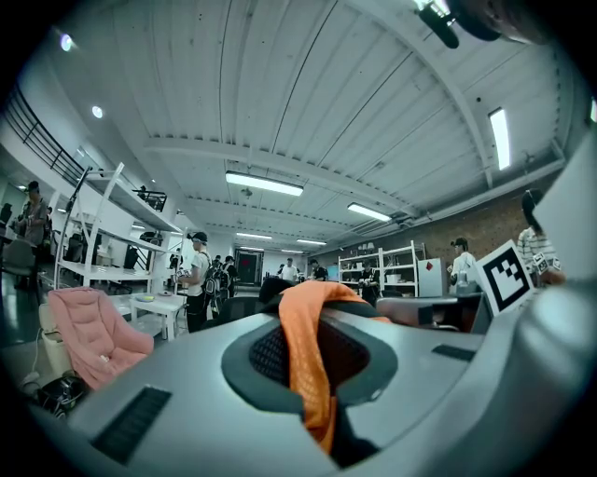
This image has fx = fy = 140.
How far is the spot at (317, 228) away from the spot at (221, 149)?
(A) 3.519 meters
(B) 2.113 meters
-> (A) 3.519 meters
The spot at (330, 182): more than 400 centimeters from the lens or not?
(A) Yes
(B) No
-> (B) No
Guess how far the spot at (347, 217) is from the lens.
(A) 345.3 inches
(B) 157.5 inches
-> (B) 157.5 inches
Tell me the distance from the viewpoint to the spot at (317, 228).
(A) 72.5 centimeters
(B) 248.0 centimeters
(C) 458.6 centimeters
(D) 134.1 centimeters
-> (C) 458.6 centimeters
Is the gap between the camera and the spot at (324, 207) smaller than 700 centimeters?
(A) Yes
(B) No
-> (A) Yes
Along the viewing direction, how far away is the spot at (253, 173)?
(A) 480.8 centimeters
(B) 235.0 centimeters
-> (B) 235.0 centimeters
